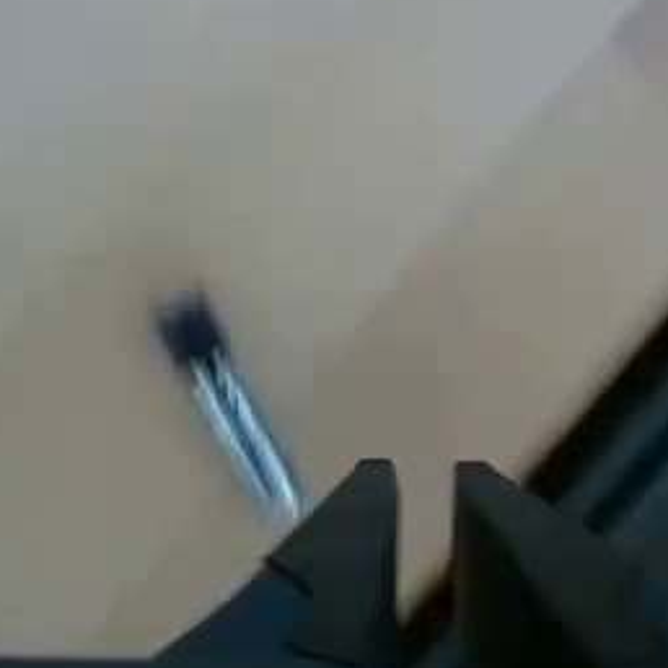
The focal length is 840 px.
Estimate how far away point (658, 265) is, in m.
0.178
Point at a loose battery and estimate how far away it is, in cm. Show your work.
Position in the image: (218, 394)
Endpoints: (174, 300), (282, 515)
Apparent size = √((282 − 174)² + (515 − 300)²) = 241 px
Physical size ≈ 4.8 cm
Depth = focal length × physical size / apparent size = 840 × 4.8 / 241 = 16.7 cm
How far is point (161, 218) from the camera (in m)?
0.154
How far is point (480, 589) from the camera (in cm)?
8.3
